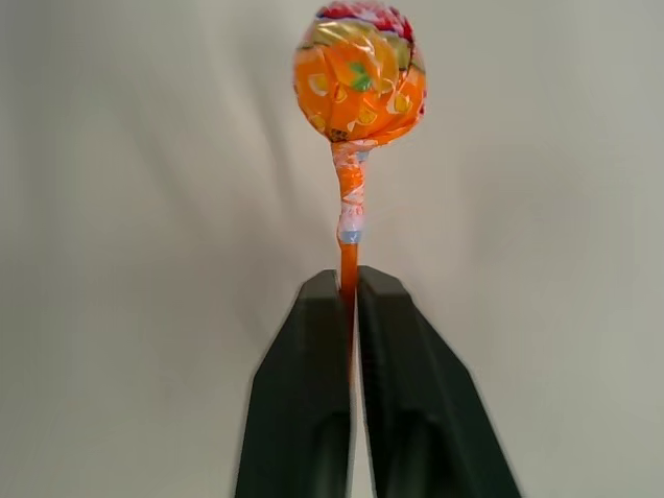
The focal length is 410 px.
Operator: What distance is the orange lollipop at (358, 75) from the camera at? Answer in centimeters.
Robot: 8.3 cm
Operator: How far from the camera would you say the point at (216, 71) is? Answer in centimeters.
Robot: 12.5 cm
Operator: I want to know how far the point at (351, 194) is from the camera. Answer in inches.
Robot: 3.6 in
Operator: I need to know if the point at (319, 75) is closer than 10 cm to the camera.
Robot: Yes
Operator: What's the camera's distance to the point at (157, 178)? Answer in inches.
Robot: 4.7 in
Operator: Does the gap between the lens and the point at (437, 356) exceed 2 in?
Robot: Yes
